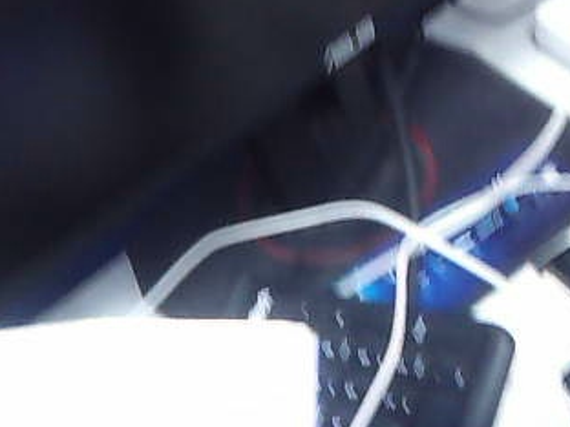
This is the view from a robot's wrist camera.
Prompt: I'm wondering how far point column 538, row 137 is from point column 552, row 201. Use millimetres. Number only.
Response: 49

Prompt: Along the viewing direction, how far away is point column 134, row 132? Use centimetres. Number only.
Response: 34.4

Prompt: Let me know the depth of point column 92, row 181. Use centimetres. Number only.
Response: 34.5

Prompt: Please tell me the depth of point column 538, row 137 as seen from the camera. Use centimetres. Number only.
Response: 49.2

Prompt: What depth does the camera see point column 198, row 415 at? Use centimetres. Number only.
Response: 7.8

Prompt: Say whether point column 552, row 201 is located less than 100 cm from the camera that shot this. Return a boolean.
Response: true

